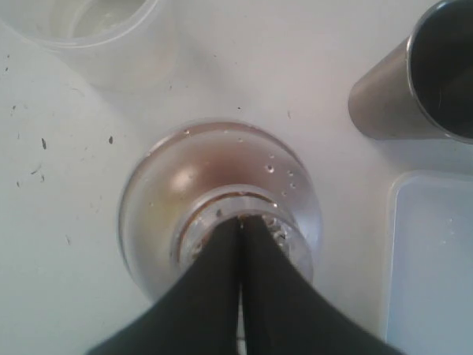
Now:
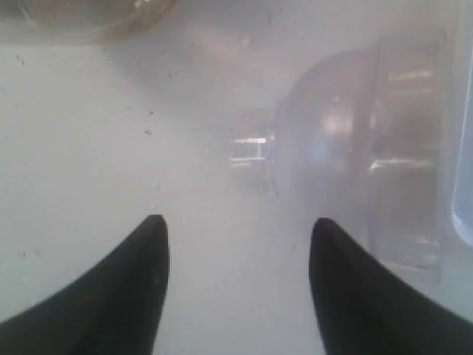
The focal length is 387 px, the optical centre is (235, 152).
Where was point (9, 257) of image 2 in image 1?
out of view
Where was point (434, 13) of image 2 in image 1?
[380, 232]
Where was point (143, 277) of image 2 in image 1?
on the gripper
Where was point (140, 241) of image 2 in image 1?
on the gripper
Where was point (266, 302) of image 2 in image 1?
out of view
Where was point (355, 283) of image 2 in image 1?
on the gripper
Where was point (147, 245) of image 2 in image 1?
on the gripper
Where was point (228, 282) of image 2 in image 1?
out of view
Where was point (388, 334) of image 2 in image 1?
on the gripper
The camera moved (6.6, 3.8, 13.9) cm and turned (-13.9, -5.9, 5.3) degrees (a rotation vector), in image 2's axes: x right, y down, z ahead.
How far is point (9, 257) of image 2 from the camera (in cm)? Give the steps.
Match in image 1: out of view, so can't triangulate
Depth by eye ≈ 19.8 cm
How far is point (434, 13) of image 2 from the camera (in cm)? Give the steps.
Match in image 1: (380, 232)
Lens distortion: small
With the camera's turn undone = (380, 232) rotated by (13.9, 5.9, -5.3) degrees = (427, 123)
Shift in y = 123 - 13 = 110 px
Pixels from centre = 123 - 152 = -29 px
Depth = (focal length × move down - pixels from centre × move ahead) / shift = (387 × 3.8 - (-29) × 13.9) / 110 = (1470.6 - (-403.1)) / 110 = 1873.7 / 110 = 17.0 cm
